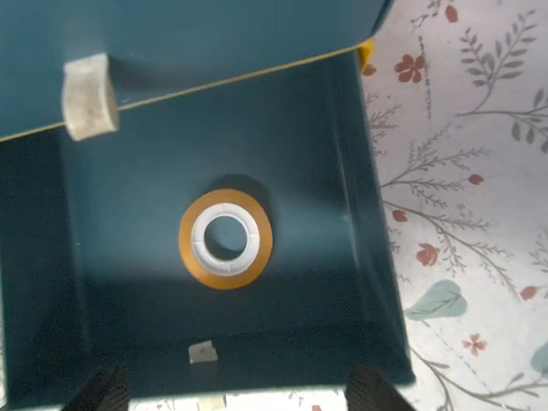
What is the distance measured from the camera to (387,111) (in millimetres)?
206

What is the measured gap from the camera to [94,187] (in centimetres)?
21.1

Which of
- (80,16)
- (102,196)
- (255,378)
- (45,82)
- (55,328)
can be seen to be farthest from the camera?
(102,196)

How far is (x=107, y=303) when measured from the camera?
0.693ft

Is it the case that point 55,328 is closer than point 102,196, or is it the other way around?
point 55,328

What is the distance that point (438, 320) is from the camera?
20.0cm

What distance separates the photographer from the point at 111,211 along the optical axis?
212 millimetres

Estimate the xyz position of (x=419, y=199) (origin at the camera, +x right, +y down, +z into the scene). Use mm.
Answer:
(81, -4, 203)

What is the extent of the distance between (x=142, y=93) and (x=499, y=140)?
19.2cm

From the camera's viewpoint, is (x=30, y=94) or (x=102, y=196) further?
(x=102, y=196)

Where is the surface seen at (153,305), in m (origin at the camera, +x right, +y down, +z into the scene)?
(-0.079, 0.060, 0.210)

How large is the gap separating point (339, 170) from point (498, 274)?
99 millimetres

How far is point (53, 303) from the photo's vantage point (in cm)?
18.5

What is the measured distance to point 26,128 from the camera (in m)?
0.131

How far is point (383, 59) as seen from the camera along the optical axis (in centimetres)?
20.7

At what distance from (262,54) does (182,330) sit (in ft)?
0.534

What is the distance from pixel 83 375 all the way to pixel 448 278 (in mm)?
211

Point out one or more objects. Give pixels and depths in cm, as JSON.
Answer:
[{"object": "white core", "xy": [200, 240], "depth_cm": 20.4}]
